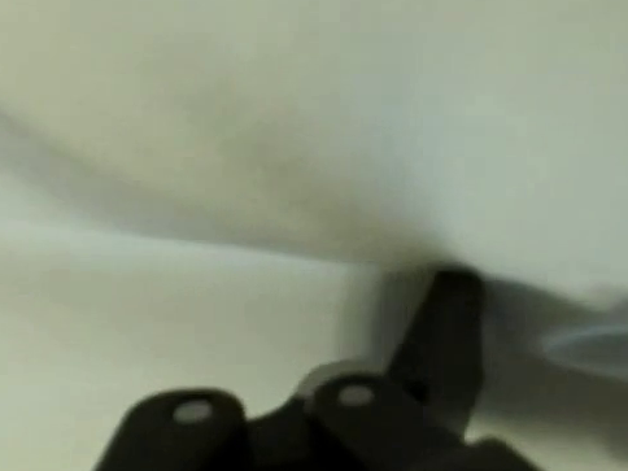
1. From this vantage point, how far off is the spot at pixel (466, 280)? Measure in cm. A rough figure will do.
16 centimetres, roughly.
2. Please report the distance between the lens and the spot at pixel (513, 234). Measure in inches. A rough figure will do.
Around 6 inches.
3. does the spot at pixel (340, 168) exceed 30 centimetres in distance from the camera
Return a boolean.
false
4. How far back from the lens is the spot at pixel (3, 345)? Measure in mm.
217 millimetres, roughly.
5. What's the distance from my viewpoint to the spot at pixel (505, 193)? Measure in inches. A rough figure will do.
Somewhere near 6 inches.
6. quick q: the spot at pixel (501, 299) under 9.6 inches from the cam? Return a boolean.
true
